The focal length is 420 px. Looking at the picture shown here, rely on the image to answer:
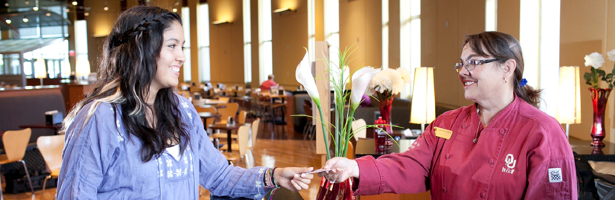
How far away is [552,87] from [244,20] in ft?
45.4

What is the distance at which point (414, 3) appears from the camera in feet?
24.0

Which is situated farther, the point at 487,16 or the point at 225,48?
the point at 225,48

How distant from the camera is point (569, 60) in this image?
3.75 metres

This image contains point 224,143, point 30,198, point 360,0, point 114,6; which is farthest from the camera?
point 114,6

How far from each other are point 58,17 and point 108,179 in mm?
22050

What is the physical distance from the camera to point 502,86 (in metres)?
1.51

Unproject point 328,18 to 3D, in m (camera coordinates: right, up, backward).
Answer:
(0.61, 2.31, -11.83)

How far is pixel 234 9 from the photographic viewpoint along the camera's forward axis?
1667cm

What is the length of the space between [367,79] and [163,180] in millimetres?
674

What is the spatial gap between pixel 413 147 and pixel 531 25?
3.47m

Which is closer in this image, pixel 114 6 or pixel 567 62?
pixel 567 62

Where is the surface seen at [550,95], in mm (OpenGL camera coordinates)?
(1934, 34, -3309)

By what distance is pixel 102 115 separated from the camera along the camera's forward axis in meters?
1.15

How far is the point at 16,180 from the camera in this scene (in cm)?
470

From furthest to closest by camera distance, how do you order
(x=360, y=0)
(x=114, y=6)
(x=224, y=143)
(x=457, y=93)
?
(x=114, y=6) → (x=360, y=0) → (x=224, y=143) → (x=457, y=93)

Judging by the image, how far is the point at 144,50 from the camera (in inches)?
48.5

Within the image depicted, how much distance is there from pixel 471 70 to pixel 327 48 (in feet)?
2.43

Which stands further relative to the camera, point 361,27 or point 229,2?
point 229,2

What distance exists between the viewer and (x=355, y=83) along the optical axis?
121cm

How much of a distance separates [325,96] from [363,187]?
2.23ft

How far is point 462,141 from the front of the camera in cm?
156

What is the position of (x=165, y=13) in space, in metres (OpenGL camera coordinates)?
(-0.45, 0.27, -1.30)
